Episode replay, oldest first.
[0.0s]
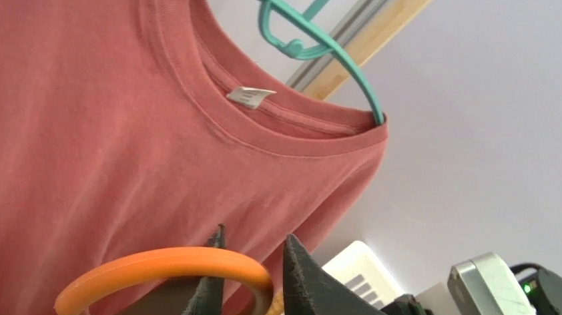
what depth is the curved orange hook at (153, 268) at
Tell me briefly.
9.9cm or so.
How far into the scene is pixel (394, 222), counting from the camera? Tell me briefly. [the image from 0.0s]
Close to 81.1cm.
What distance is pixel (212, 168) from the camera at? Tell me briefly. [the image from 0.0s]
Estimated at 34.6cm.
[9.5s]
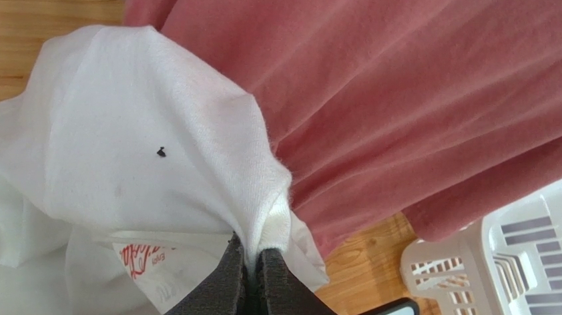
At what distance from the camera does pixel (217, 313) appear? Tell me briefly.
Looks like 8.0cm.
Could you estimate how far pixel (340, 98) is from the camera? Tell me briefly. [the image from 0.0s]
Depth: 83.4cm.
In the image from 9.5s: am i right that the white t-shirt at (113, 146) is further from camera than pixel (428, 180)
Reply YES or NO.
NO
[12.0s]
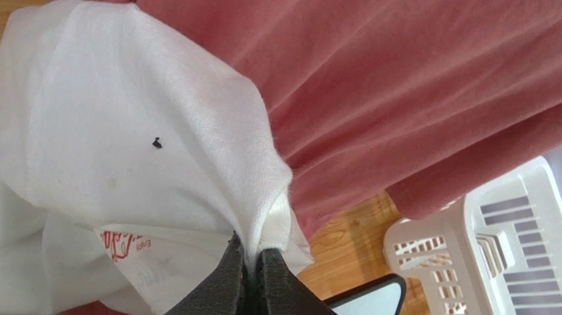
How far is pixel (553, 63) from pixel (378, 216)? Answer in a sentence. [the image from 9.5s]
It comes to 21.3cm.
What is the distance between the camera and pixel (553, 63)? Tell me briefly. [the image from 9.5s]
About 29.0cm from the camera.
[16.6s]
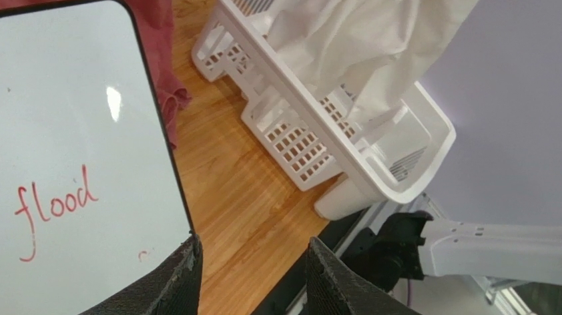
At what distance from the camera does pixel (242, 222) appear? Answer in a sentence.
That's 59.9cm.
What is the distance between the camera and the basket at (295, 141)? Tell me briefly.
Looks like 62.4cm.
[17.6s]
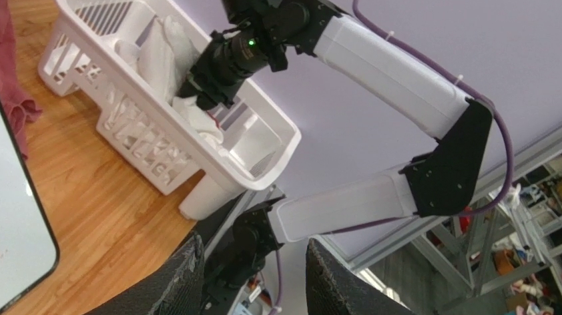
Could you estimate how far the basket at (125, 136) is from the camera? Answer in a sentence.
The basket at (125, 136) sits about 65.1cm away.
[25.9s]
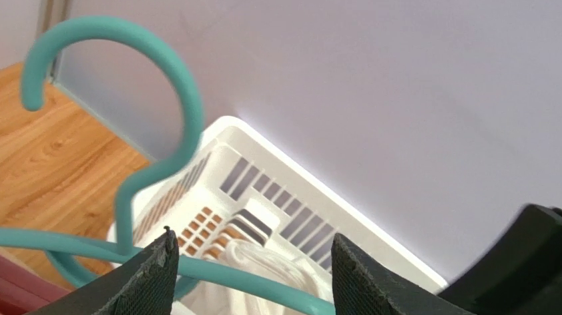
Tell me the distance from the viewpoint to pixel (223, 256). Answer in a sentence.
It's roughly 45.1cm from the lens.
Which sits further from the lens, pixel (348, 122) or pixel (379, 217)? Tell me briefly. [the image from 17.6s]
Looks like pixel (348, 122).
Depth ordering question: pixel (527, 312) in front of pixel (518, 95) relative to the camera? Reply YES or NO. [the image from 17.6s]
NO
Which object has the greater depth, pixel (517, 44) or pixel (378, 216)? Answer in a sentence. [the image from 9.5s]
Pixel (378, 216) lies farther out.
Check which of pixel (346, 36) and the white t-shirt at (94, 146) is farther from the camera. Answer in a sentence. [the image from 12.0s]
Pixel (346, 36) is more distant.
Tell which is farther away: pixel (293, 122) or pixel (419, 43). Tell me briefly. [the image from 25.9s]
Probably pixel (293, 122).
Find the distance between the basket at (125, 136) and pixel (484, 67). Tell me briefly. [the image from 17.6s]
Approximately 60.1cm.
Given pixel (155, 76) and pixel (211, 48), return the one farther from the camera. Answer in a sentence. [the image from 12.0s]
Pixel (211, 48) lies farther out.
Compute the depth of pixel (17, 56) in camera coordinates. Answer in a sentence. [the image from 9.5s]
I'd estimate 39.2cm.
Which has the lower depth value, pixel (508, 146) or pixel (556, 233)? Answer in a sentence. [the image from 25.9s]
Pixel (556, 233) is closer to the camera.
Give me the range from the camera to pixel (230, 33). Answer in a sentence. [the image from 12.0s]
Its depth is about 27.5cm.
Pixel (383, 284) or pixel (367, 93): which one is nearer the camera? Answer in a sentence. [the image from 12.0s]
Pixel (383, 284) is closer.
